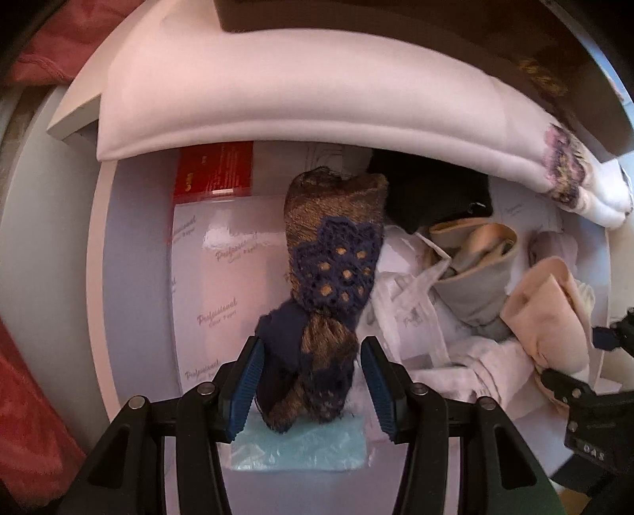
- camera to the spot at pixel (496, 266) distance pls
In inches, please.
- 6 in.
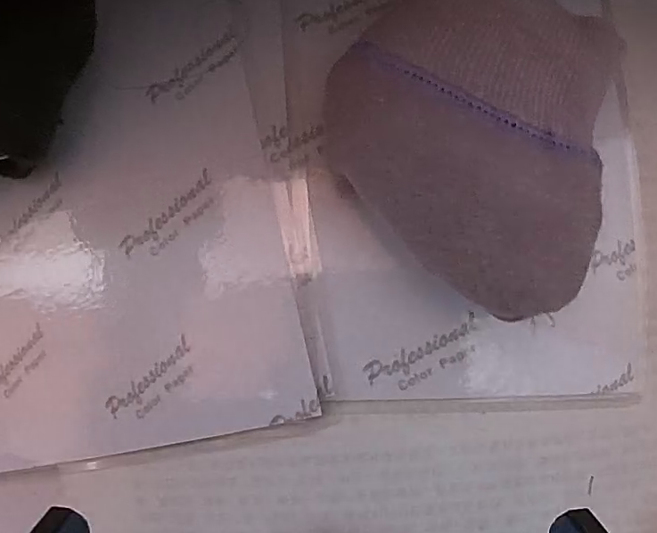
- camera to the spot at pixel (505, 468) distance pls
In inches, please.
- 6 in.
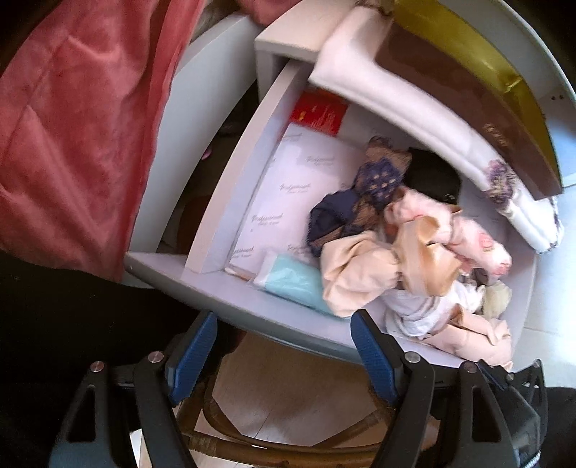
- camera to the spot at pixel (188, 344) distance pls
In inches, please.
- 3 in.
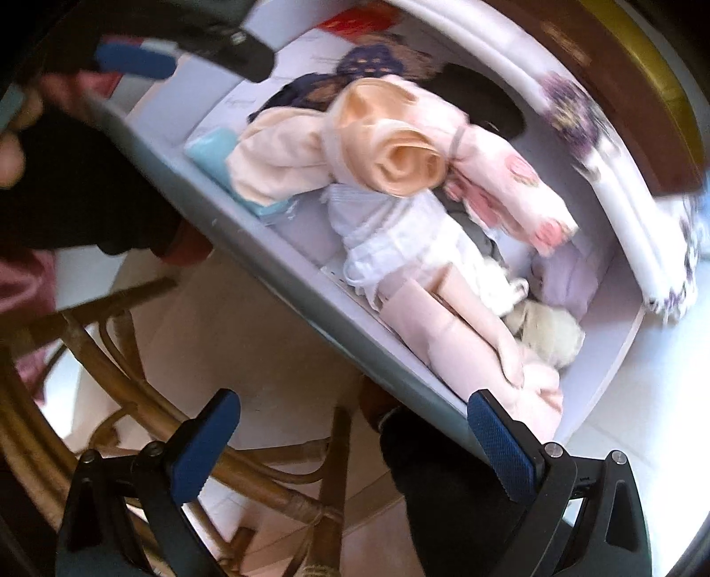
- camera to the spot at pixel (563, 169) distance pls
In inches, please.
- 7 in.
